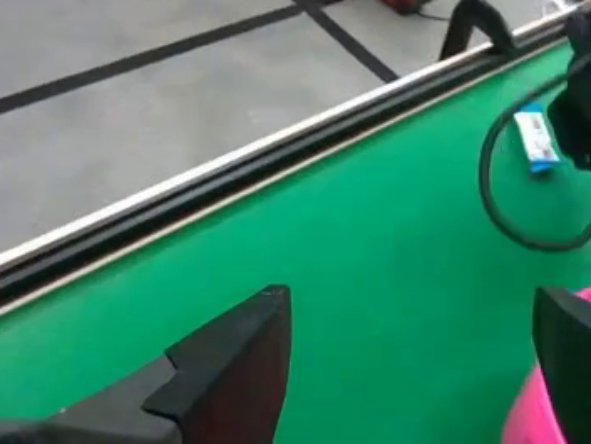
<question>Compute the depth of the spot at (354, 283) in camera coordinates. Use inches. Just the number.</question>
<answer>16.6</answer>
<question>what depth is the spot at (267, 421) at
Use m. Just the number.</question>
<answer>0.090</answer>
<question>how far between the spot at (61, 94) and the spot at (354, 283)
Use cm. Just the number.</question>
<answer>167.3</answer>
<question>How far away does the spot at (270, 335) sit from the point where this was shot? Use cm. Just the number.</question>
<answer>9.0</answer>
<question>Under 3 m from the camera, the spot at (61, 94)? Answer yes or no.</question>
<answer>Yes.</answer>
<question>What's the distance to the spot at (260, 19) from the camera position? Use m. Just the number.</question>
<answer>2.133</answer>
